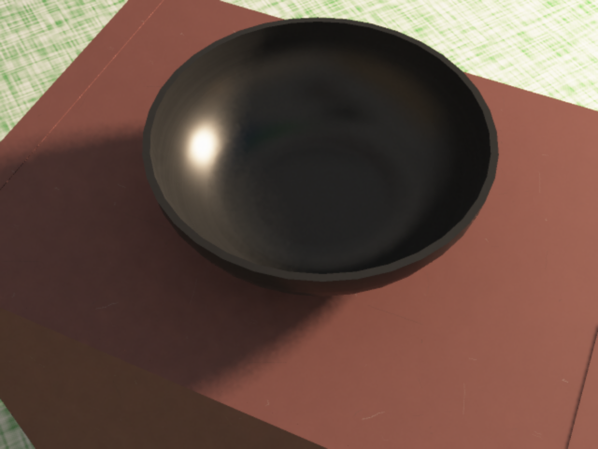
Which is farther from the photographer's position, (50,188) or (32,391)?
(32,391)

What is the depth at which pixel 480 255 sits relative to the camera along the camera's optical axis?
0.331m

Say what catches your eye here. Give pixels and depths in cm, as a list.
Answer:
- bowl [320,154]: 35.9 cm

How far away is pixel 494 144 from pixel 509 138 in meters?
0.064

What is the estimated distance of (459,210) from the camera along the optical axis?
1.034 feet

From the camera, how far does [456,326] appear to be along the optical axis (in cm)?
31.1

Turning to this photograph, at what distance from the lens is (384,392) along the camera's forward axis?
0.295 metres

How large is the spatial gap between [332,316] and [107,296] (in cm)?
8.9

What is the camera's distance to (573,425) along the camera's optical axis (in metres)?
0.287

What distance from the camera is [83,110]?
0.381m

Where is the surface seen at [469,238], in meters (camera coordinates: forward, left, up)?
(0.336, -0.071, -0.006)

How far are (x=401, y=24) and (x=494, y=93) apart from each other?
2.363ft

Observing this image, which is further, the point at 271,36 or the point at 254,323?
the point at 271,36

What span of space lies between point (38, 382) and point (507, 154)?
0.239 m

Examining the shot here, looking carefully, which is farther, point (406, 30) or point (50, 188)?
point (406, 30)

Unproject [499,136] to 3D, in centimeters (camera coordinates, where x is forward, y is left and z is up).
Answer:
(37.1, -9.2, 4.1)

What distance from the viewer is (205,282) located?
12.74 inches

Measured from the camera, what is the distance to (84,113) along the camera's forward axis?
0.380 metres
